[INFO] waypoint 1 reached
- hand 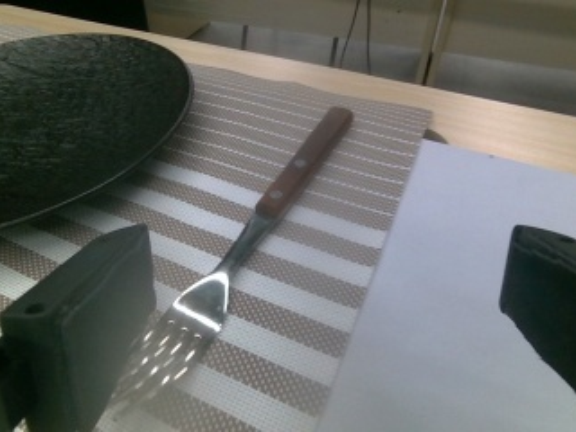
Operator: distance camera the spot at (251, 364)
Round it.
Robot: about 14 cm
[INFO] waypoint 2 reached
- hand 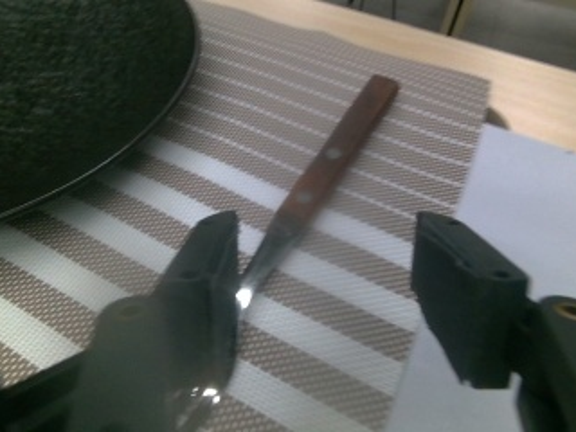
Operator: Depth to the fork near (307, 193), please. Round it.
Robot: about 15 cm
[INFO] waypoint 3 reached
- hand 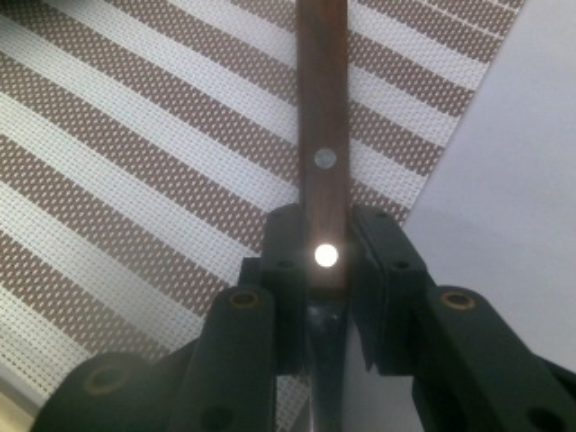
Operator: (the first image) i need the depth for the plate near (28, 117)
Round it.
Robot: about 25 cm
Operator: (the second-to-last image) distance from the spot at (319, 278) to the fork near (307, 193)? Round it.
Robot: about 3 cm
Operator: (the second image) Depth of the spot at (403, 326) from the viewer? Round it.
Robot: about 13 cm
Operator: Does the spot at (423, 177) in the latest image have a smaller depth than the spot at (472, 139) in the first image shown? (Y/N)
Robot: Y
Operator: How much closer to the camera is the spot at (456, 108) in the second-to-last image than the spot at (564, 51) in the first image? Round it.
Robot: 92 cm
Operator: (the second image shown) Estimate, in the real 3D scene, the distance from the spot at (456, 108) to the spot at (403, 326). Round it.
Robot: about 12 cm
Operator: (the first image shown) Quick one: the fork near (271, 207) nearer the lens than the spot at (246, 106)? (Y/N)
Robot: Y
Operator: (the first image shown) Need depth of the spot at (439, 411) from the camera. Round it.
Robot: about 13 cm
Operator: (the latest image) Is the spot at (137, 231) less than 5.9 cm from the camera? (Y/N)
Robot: N
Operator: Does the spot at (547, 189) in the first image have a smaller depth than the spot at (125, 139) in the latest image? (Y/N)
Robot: N
